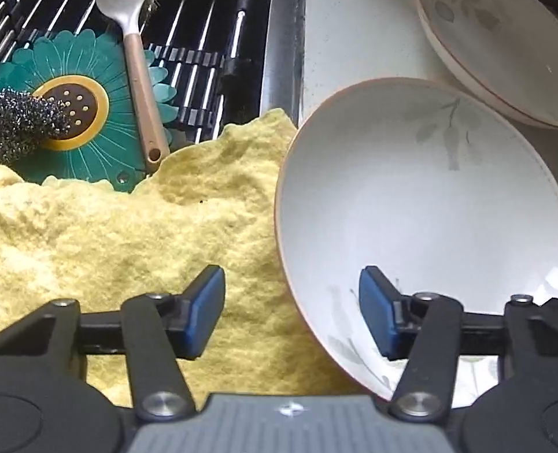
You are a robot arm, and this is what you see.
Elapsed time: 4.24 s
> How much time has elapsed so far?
4.24 seconds have elapsed.
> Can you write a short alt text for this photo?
A robot gripper hovers over a yellow cloth and a white bowl beside a black rack.
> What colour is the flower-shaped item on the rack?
Teal with a yellow ring
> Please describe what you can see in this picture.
Your dark gripper is in front of a crumpled yellow cloth and a white bowl with a brownish rim, with part of another white dish at the top right and a flower-shaped scrubber and a wooden-handled utensil on a black rack at the top left.
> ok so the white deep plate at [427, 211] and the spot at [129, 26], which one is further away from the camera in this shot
The spot at [129, 26].
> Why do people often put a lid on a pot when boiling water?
A lid traps heat and steam, so the water boils faster.
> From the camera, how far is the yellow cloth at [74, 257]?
0.178m.
